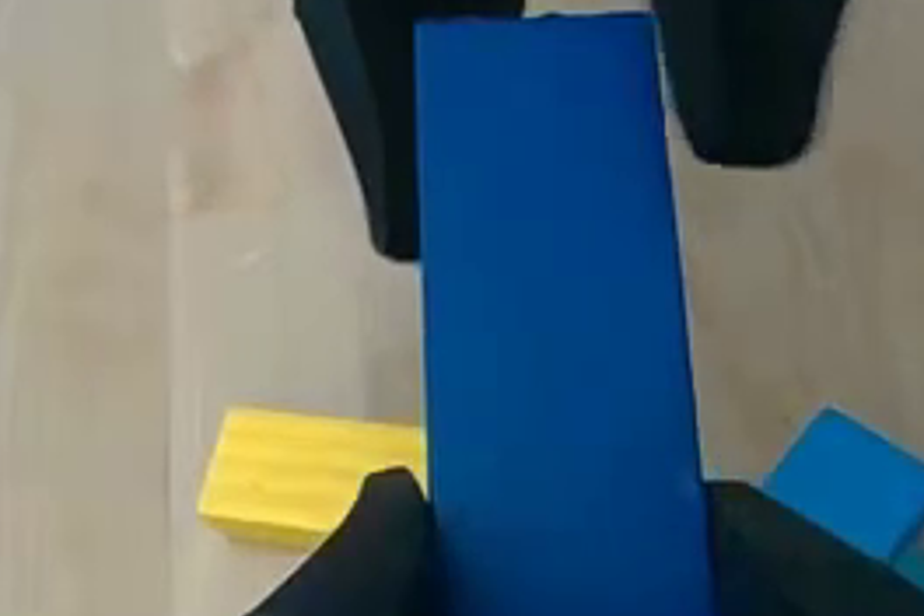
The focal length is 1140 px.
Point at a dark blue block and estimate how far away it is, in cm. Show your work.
Position in the image: (561, 411)
Edges: (428, 396), (690, 386)
Size in the image = √((690 − 428)² + (396 − 386)²) = 262 px
Actual size ≈ 2.3 cm
Distance from the camera = focal length × actual size / size in the image = 1140 × 2.3 / 262 = 10.0 cm
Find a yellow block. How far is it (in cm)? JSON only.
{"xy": [288, 467], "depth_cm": 22.6}
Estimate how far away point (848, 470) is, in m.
0.199
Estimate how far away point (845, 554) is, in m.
0.086
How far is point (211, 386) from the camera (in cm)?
25.5
